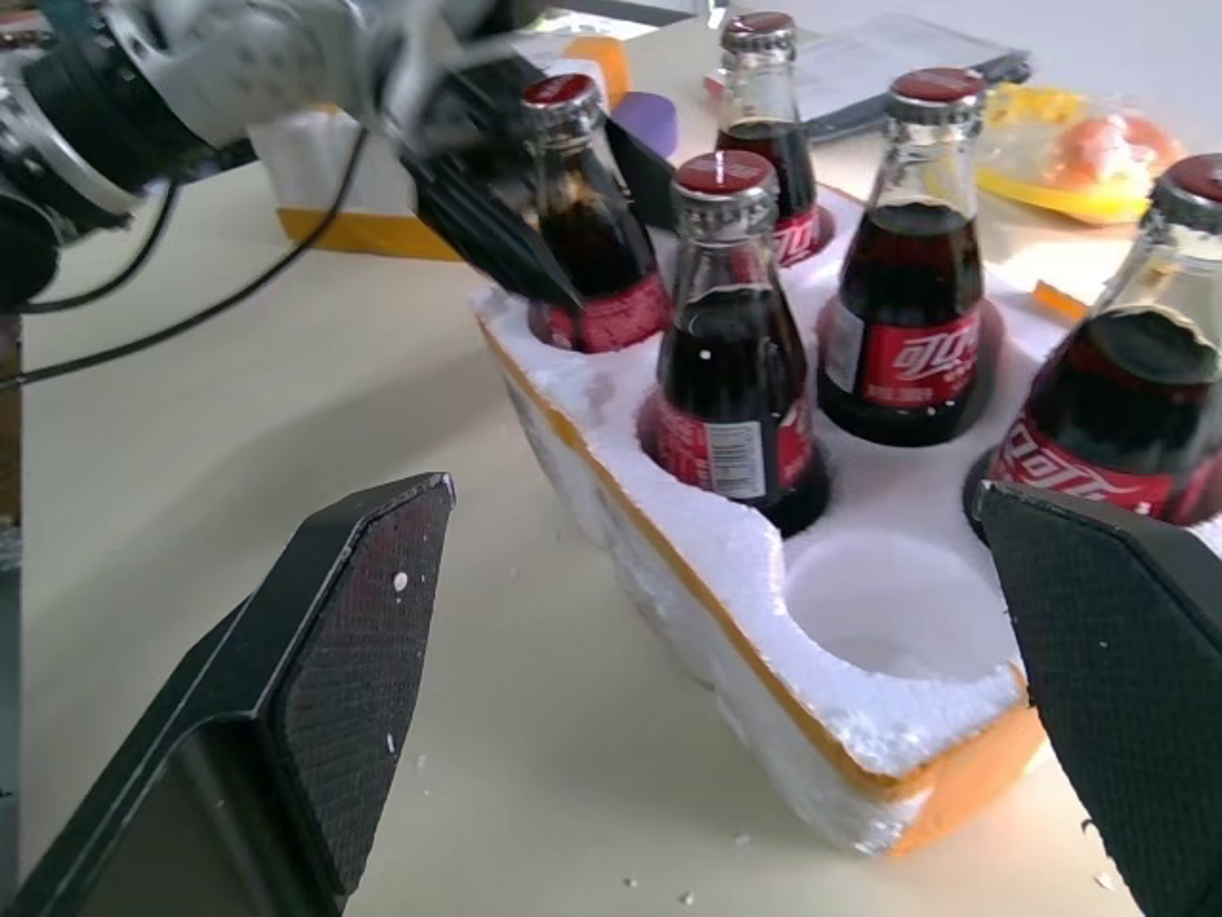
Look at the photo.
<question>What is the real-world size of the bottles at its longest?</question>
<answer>roughly 0.116 m</answer>
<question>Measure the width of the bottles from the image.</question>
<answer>roughly 0.039 m</answer>
